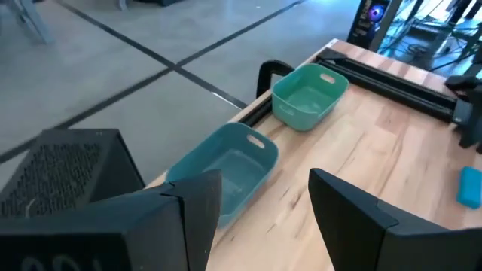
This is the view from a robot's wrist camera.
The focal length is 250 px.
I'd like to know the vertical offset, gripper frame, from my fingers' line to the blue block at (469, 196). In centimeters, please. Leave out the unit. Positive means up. -15.8
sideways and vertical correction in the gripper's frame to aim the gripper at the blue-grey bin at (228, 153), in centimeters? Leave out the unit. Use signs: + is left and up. 3.7, -11.2
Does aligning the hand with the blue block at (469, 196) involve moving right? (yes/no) Yes
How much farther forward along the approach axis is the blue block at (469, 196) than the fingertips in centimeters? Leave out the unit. 22.5
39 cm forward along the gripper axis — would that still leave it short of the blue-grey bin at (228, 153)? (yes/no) No
